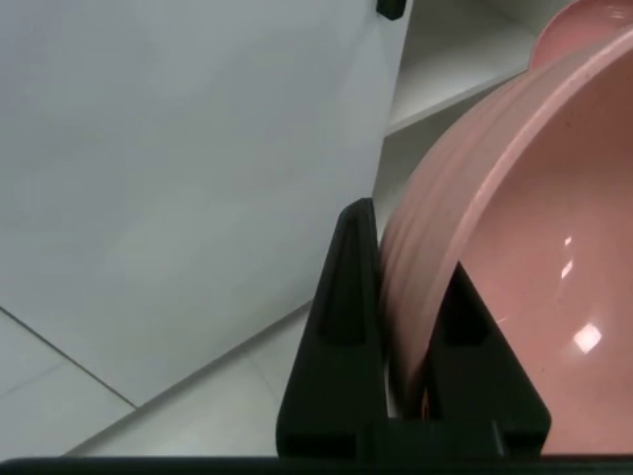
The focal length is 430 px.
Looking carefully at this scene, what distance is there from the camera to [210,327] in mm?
566

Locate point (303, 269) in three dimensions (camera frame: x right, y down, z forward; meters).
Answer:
(-0.016, 0.045, 0.611)

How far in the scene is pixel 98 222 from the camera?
34.9 centimetres

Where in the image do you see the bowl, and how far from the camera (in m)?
(595, 264), 0.148 m

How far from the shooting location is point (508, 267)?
144 millimetres

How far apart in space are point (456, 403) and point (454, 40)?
68.5 centimetres

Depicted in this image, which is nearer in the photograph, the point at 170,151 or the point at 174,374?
the point at 170,151

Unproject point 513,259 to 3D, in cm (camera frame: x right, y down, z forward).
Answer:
(6.8, 0.7, 14.4)

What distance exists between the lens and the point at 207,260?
18.20 inches

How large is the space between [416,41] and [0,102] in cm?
53.8

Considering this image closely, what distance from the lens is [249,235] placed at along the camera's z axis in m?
0.48

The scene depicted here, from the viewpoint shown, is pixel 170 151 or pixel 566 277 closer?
pixel 566 277

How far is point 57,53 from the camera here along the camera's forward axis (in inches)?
9.96

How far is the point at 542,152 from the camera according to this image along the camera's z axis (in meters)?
0.13

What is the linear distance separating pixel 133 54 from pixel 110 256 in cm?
17.4

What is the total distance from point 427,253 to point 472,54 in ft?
2.12

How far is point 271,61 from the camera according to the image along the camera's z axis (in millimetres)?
337
